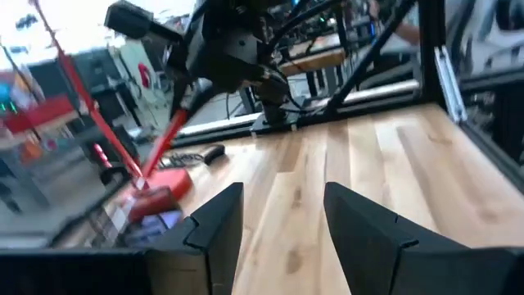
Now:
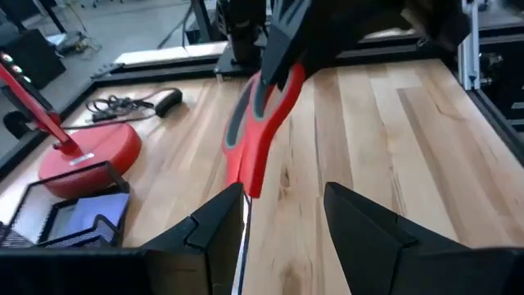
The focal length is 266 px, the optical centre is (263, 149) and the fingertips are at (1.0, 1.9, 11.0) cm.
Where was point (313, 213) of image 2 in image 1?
[317, 217]
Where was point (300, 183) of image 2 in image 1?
[310, 197]
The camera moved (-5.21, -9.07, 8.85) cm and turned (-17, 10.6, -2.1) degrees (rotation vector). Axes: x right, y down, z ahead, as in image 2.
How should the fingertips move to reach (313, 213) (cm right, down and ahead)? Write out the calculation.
Same point in image 1: (317, 217)
Lens distortion: small
Corrected for the turn = (317, 217) rotated by (17, -10.6, 2.1) degrees = (265, 137)
Shift in y = 137 - 213 = -76 px
Pixels from centre = 137 - 149 = -12 px
Depth = (focal length × move down - pixels from centre × move ahead) / shift = (266 × (-9.07) - (-12) × 8.85) / (-76) = (-2412.62 - (-106.2)) / (-76) = -2306.42 / (-76) = 30.3 cm
Right of the camera = (x - centre x) × depth / focal length = (313 - 263) × 30.3 / 266 = 5.7 cm
Down from the camera = (y - centre y) × depth / focal length = (213 - 149) × 30.3 / 266 = 7.3 cm
From the fingertips = (right, down, depth) - fingertips = (5.7, 7.3, 30.3) - (1.0, 1.9, 11.0) = (4.7, 5.4, 19.3) cm
Between the fingers? no
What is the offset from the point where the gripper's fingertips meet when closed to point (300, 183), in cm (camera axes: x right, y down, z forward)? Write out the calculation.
Same point in image 1: (310, 197)
Lens distortion: small
Corrected for the turn = (310, 197) rotated by (17, -10.6, 2.1) degrees = (259, 118)
Shift in y = 118 - 183 = -65 px
Pixels from centre = 118 - 149 = -31 px
Depth = (focal length × move down - pixels from centre × move ahead) / shift = (266 × (-9.07) - (-31) × 8.85) / (-65) = (-2412.62 - (-274.35)) / (-65) = -2138.27 / (-65) = 32.9 cm
Right of the camera = (x - centre x) × depth / focal length = (300 - 263) × 32.9 / 266 = 4.6 cm
Down from the camera = (y - centre y) × depth / focal length = (183 - 149) × 32.9 / 266 = 4.2 cm
From the fingertips = (right, down, depth) - fingertips = (4.6, 4.2, 32.9) - (1.0, 1.9, 11.0) = (3.6, 2.3, 21.9) cm
Between the fingers? no
